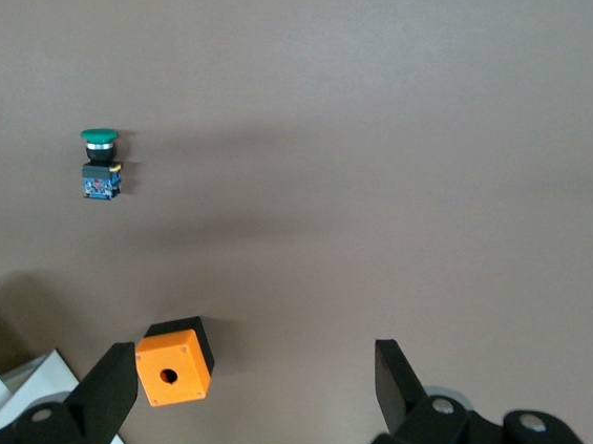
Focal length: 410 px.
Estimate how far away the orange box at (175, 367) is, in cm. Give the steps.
Physical span ≈ 9.8 cm
Edge pixels: (167, 322), (182, 401)
Span in the image = √((182 - 167)² + (401 - 322)²) = 80 px
Distance = focal length · physical span / span in the image = 410 · 9.8 / 80 = 50.2 cm
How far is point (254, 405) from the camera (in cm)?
57.0
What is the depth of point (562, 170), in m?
0.464
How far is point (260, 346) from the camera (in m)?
0.544
